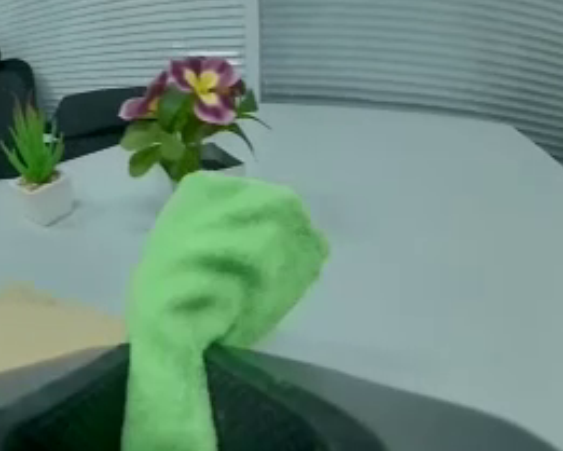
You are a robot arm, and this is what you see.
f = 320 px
**How far is the surface at (430, 272) from me, looking through this camera (millimeters)?**
274

**How far is the surface at (231, 262) from me, looking through this camera (millimeters)?**
116

**How far is the surface at (70, 292) from me, looking through this camera (millimeters)?**
212

